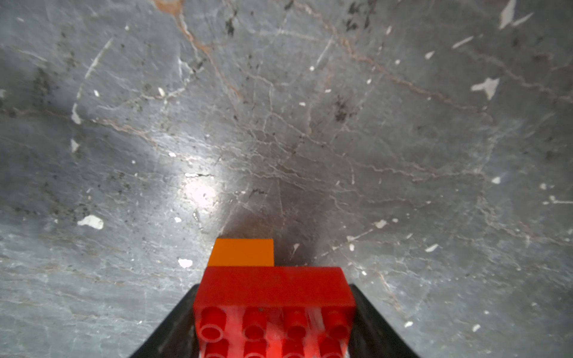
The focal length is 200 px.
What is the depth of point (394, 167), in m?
0.10
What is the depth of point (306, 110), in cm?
8.7
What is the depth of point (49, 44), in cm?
7.6
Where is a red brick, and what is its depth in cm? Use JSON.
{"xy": [272, 288], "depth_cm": 8.3}
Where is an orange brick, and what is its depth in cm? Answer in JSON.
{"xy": [242, 252], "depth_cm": 10.3}
